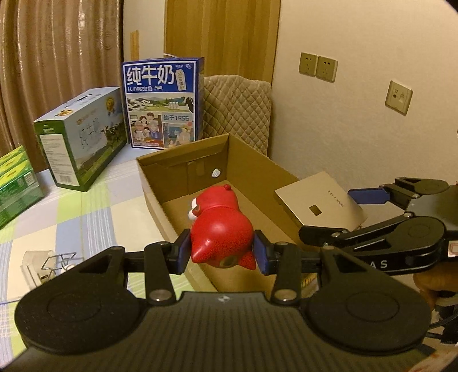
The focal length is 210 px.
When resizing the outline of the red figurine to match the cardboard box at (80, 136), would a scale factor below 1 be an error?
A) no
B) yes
B)
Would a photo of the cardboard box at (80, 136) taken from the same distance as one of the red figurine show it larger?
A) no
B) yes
B)
